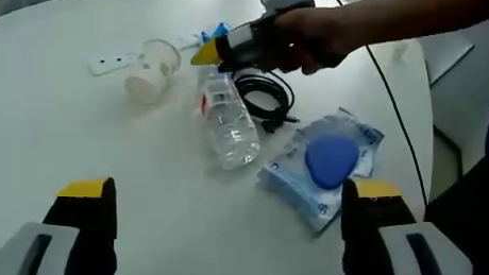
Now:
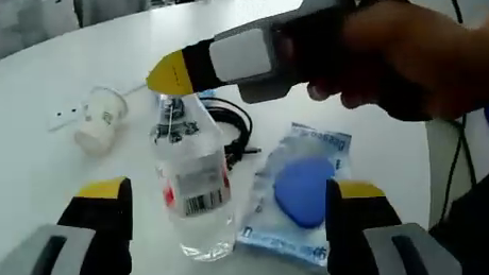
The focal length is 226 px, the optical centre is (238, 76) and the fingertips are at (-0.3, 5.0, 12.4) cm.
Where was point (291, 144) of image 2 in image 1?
[332, 121]
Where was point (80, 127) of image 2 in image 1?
[136, 74]
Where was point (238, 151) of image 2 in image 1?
[280, 117]
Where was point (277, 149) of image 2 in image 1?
[317, 123]
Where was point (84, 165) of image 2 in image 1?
[132, 110]
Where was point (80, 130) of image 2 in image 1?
[137, 76]
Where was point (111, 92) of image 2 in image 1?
[168, 45]
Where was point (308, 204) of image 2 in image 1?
[331, 171]
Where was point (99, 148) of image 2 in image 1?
[152, 95]
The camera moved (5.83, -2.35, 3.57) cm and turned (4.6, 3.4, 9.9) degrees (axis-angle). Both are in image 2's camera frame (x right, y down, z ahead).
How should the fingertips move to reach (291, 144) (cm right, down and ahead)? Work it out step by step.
In image 1: (332, 121)
Lens distortion: too large to triangulate
Depth by eye ≈ 31.4 cm
Right of the camera ≈ 7.8 cm
Down from the camera ≈ 10.0 cm
Offset = (right, down, depth) − fingertips = (7.8, 10.0, 31.4) − (-0.3, 5.0, 12.4) = (8.1, 5.0, 19.0) cm
Between the fingers? no
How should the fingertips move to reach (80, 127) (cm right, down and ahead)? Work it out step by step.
In image 1: (136, 74)
Lens distortion: too large to triangulate
Depth by eye ≈ 24.8 cm
Right of the camera ≈ -21.6 cm
Down from the camera ≈ 7.0 cm
Offset = (right, down, depth) − fingertips = (-21.6, 7.0, 24.8) − (-0.3, 5.0, 12.4) = (-21.3, 2.0, 12.4) cm
Between the fingers? no
